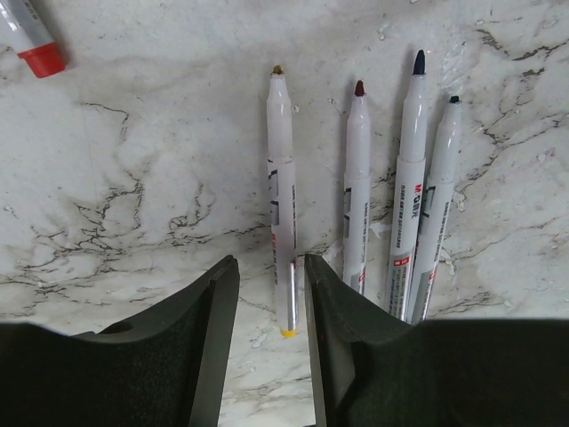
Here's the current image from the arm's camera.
<question>How far does the red-capped pen @ [31, 44] lie from the point of view of this shot? Roughly is fine. Tell me briefly.</question>
<answer>About 4 inches from the camera.</answer>
<question>How far is the yellow-tipped pen @ [283, 196] from where the picture was taken? Roughly is fine. Answer in a sentence.</question>
<answer>Its depth is about 5 inches.</answer>
<question>I need the actual distance from the red-capped pen @ [31, 44] to the surface at [372, 59], not the on-screen one. Roughly is fine. Tell me briefly.</question>
<answer>Looks like 4 inches.</answer>
<question>Give me the range from the camera to the surface at [388, 257]. Roughly is fine. Tell me briefly.</question>
<answer>Roughly 6 inches.</answer>
